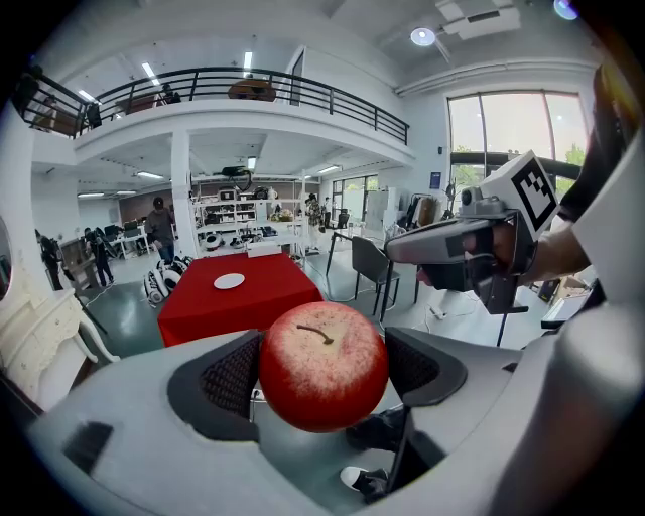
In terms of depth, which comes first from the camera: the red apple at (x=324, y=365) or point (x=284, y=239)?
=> red apple at (x=324, y=365)
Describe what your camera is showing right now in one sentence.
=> A red apple is held between the gripper's jaws in a large indoor workspace, with a white plate on a red-covered table ahead and another hand-held gripper to the right.
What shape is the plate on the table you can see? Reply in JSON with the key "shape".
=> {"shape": "round"}
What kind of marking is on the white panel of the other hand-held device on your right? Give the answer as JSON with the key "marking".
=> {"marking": "black and white square fiducial marker"}
